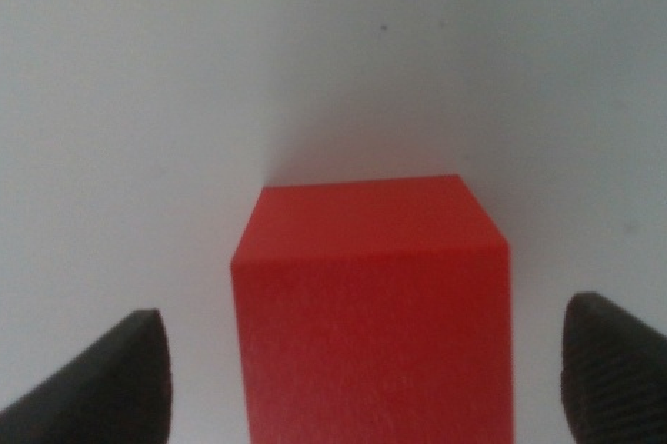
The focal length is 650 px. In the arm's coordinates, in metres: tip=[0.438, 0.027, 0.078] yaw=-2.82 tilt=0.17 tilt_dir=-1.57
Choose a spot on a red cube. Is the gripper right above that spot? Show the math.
Red cube: at (372, 303)
Going straight down, the gripper lands at: (371, 355)
Error right in the image ≈ -0.001 m
Error up in the image ≈ 0.013 m
Image right, in the arm's axes = (cos(yaw), sin(yaw)) = (cos(-2.82), sin(-2.82)) = (-0.949, -0.316)
Image up, in the arm's axes = (-sin(yaw), cos(yaw)) = (0.316, -0.949)
Move = error right × image right + error up × image up = -0.001 × (-0.949, -0.316) + 0.013 × (0.316, -0.949) = (0.005, -0.012) m
Target = tip + move = (0.438, 0.027) + (0.005, -0.012) = (0.443, 0.015) m
Length of the move = √(0.005² + (-0.012)²) = 0.013 m
Lined up (within 0.02 m)? 0.013 < 0.02, so yes
